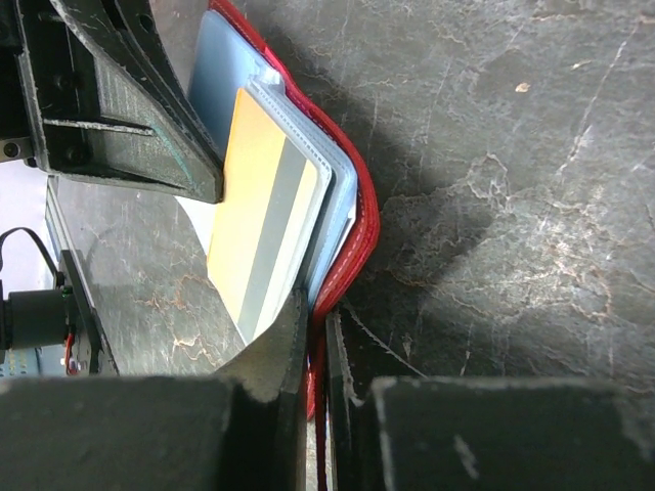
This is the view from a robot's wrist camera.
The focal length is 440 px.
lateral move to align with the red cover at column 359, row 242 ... right: 12 mm
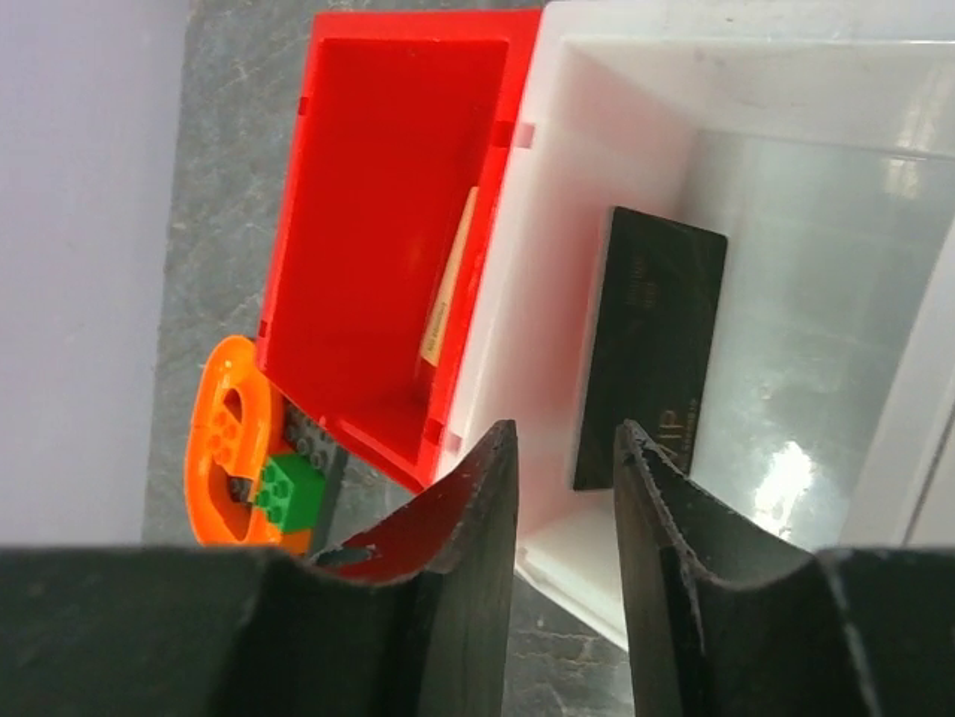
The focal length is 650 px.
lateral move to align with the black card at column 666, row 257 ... right: 31 mm
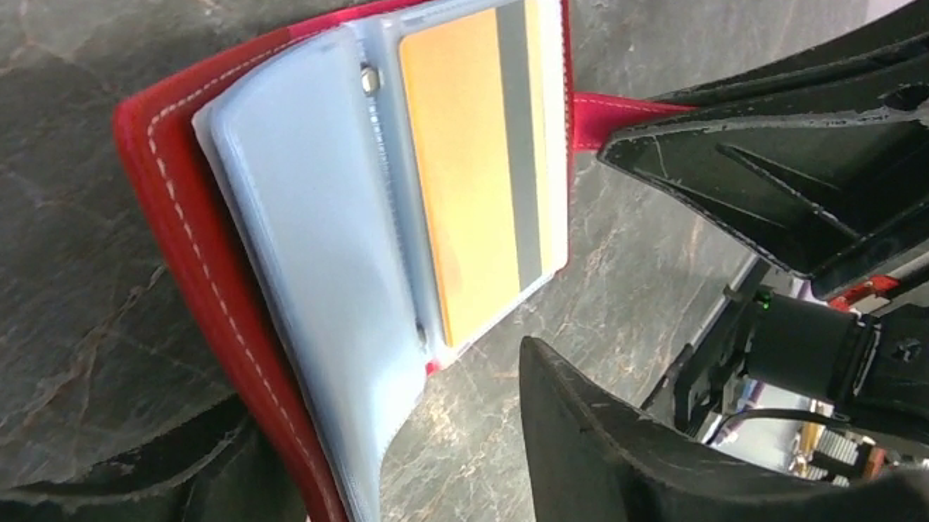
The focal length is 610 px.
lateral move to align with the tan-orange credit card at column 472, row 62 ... right: 14 mm
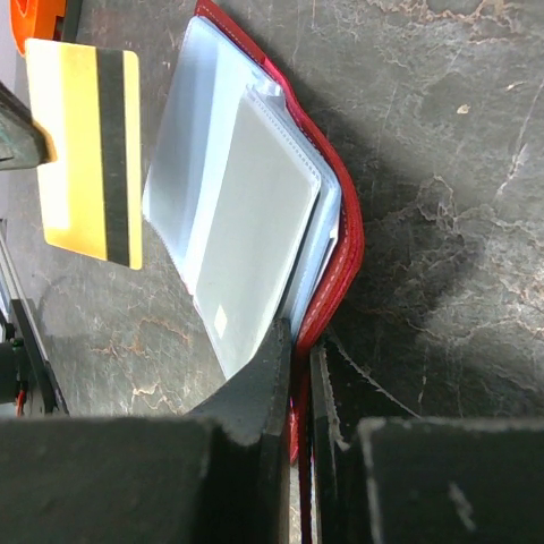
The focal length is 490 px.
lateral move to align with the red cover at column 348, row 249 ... right: 11 mm
